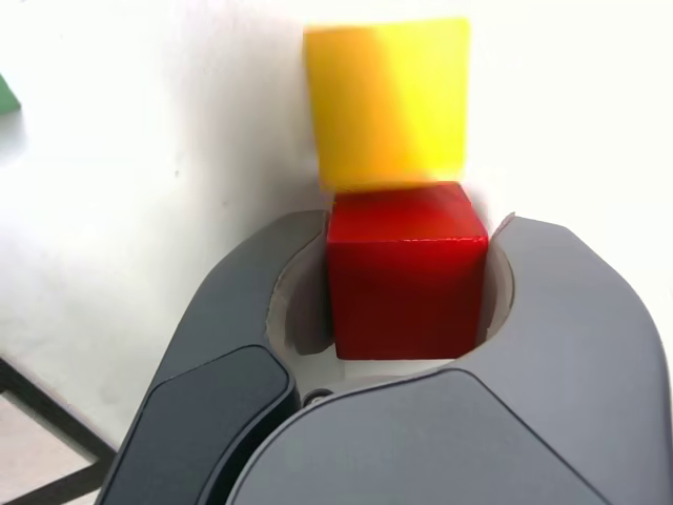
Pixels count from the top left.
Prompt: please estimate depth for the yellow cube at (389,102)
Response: 12.6cm

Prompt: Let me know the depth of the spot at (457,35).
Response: 12.5cm

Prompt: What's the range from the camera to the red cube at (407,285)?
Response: 10.7cm

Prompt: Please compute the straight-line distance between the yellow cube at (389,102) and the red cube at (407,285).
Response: 5.8cm

